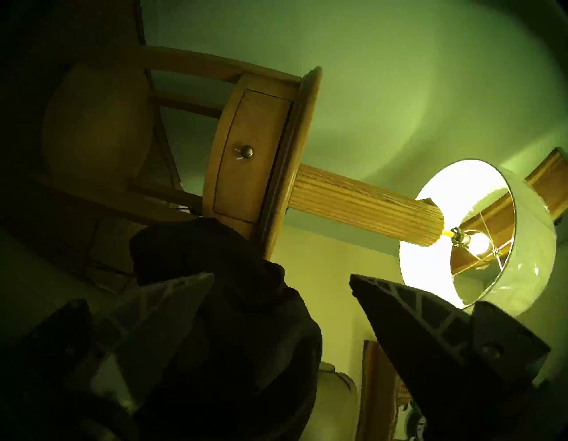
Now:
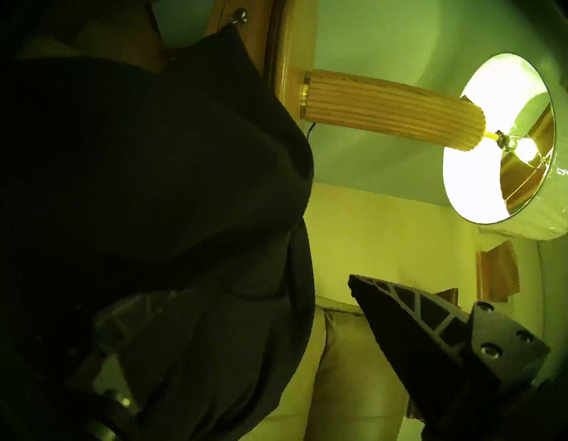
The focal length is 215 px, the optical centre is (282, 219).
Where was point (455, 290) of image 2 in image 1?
hidden
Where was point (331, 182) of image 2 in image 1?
[300, 226]
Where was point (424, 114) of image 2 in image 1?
[390, 219]
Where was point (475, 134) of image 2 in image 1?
[434, 238]
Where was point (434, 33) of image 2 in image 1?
[416, 123]
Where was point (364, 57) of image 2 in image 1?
[345, 135]
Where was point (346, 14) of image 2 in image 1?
[337, 95]
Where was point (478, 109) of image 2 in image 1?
[439, 215]
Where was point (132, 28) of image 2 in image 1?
[123, 73]
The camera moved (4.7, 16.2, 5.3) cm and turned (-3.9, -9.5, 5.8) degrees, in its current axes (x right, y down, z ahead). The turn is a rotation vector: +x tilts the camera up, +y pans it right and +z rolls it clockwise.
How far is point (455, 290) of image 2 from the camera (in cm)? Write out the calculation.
Same point in image 1: hidden, so can't triangulate
Depth by eye: about 84.8 cm
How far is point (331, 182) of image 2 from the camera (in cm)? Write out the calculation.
Same point in image 1: (300, 226)
Lens distortion: small
With the camera's turn undone = (300, 226) rotated by (3.9, 9.5, -5.8) degrees = (337, 208)
Parallax in y = 208 - 182 = 26 px
Pixels from centre = 208 - 219 = -11 px
Depth = (focal length * move down - pixels from centre * move ahead) / parallax = (215 * 16.2 - (-11) * 5.3) / 26 = (3483 - (-58.3)) / 26 = 3541.3 / 26 = 136.2 cm
